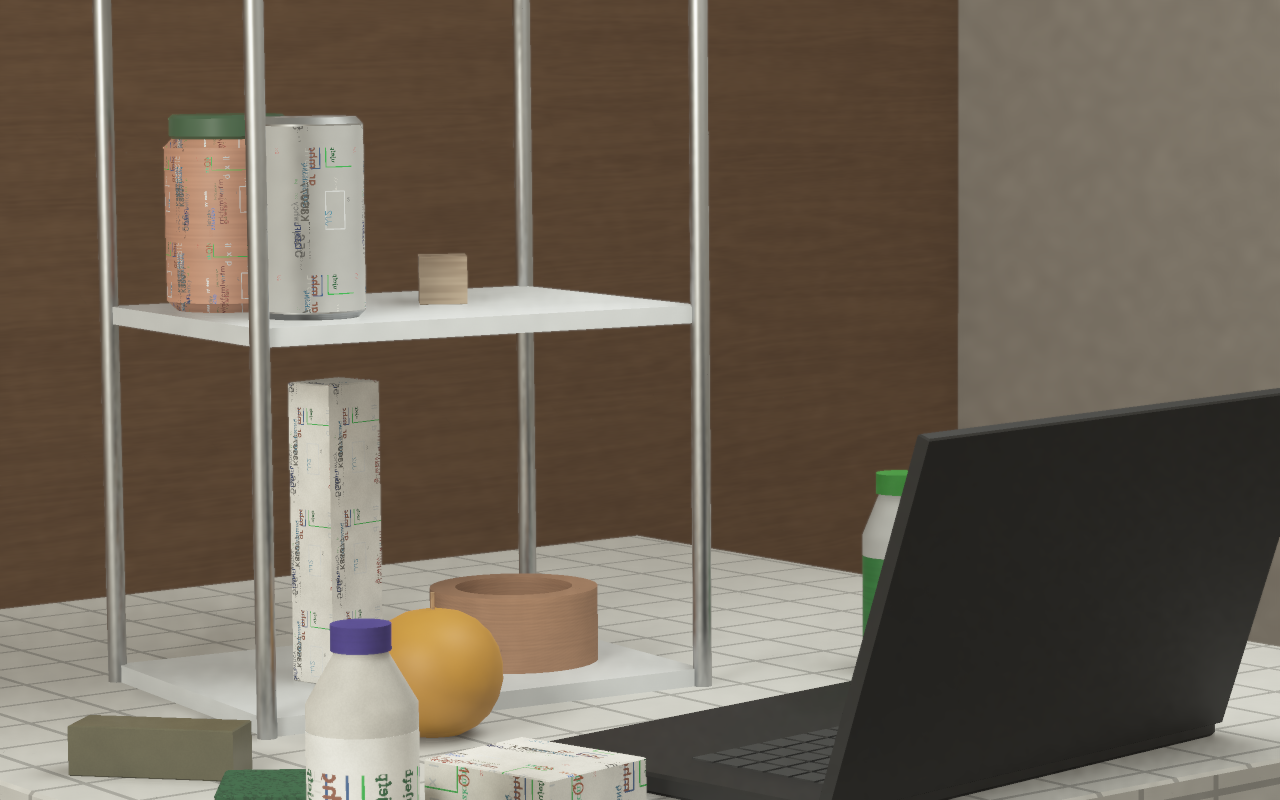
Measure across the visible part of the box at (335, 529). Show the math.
True size ≈ 5.6 cm
Endpoints: (291, 531), (380, 529)
Apparent size = √((380 − 291)² + (531 − 529)²) = 89 px
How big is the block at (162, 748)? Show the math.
True size ≈ 10.3 cm
Endpoints: (68, 745), (251, 751)
Apparent size = √((251 − 68)² + (751 − 745)²) = 183 px
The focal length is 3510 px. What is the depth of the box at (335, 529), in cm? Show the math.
Depth = focal length × true size / apparent size = 3510 × 5.6 / 89 = 220.9 cm
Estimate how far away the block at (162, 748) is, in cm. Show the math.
Depth = focal length × true size / apparent size = 3510 × 10.3 / 183 = 197.6 cm
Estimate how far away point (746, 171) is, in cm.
593.8
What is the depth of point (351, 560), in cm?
218.8
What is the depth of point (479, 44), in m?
5.494
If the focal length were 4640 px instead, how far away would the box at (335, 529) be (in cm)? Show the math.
Depth = focal length × true size / apparent size = 4640 × 5.6 / 89 = 292.0 cm
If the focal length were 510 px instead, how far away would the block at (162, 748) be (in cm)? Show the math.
Depth = focal length × true size / apparent size = 510 × 10.3 / 183 = 28.7 cm
